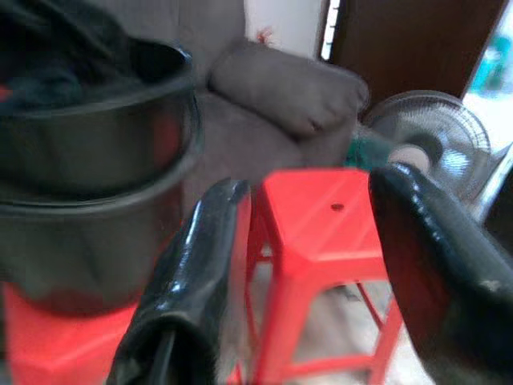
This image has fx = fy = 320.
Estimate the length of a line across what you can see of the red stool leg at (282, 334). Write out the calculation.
Physical size ≈ 7.6 cm
Edges: (262, 329), (298, 338)
Size in the image = √((298 − 262)² + (338 − 329)²) = 37 px
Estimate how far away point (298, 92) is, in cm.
89.6
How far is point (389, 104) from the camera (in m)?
0.893
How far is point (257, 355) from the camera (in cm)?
70.3
